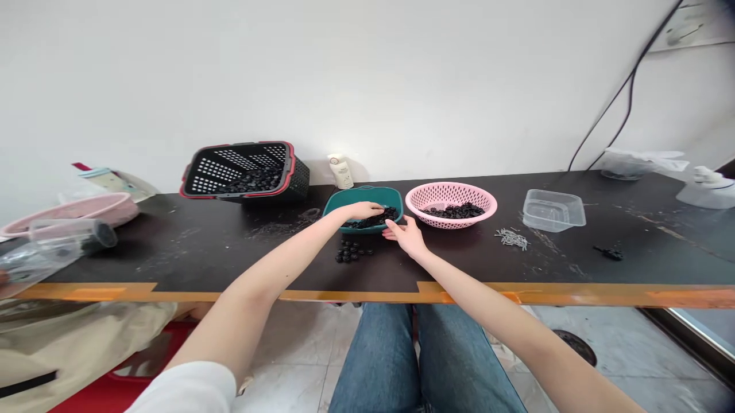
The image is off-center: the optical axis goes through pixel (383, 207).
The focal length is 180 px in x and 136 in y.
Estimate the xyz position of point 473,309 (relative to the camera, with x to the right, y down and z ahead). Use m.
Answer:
(0.146, 0.220, 0.294)

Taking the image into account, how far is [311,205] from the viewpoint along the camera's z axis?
26.90 inches

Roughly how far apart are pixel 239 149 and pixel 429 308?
0.898 meters

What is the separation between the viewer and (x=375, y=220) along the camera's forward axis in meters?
0.506

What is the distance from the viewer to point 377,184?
840mm

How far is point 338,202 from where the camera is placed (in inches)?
20.93

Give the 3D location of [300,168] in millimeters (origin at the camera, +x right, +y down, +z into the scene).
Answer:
(-298, -181, 652)

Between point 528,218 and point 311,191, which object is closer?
point 528,218

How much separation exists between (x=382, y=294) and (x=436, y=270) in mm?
127

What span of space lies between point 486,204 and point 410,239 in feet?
0.875

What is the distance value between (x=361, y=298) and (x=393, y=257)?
0.129m

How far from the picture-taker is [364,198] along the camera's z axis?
0.566 m

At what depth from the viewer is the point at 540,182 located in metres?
0.766

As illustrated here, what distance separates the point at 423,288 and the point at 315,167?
2.226 feet

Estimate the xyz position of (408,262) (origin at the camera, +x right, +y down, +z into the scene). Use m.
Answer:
(0.058, 0.170, 0.417)

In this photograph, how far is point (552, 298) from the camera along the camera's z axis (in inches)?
13.07

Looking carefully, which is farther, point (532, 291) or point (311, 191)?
point (311, 191)

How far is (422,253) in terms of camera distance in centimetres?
37.5

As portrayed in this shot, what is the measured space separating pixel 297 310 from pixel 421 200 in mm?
1090

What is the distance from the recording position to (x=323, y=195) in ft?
2.445

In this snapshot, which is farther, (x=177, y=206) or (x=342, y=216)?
(x=177, y=206)

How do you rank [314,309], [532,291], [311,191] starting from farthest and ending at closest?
[314,309]
[311,191]
[532,291]

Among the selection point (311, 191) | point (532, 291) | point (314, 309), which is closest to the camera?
point (532, 291)
